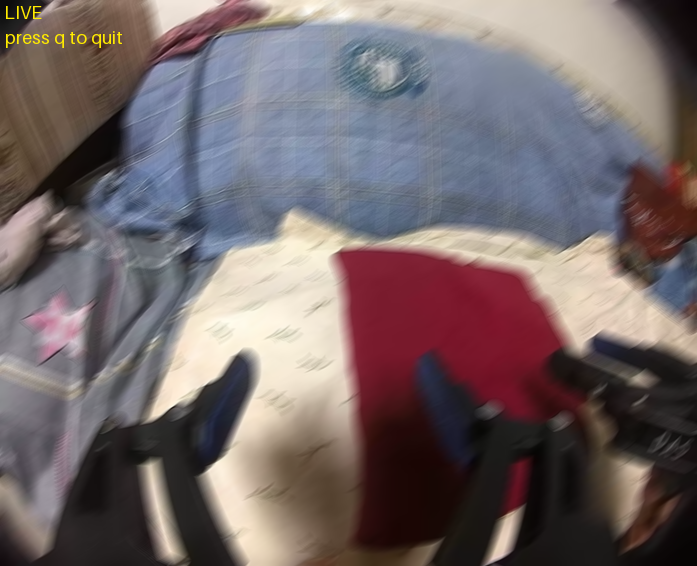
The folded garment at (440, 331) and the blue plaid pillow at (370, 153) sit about 12 inches from each other.
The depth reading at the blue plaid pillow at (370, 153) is 15 inches.
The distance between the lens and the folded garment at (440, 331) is 7 inches.
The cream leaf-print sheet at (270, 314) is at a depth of 11 inches.
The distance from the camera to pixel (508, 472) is 2 inches.
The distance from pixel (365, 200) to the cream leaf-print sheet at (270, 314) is 9 inches.
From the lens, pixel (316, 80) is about 14 inches away.
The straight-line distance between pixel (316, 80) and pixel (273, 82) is 3 inches.
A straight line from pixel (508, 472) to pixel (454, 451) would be 1 inch long.
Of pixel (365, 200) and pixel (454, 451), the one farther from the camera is pixel (365, 200).
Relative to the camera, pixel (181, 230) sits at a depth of 16 inches.
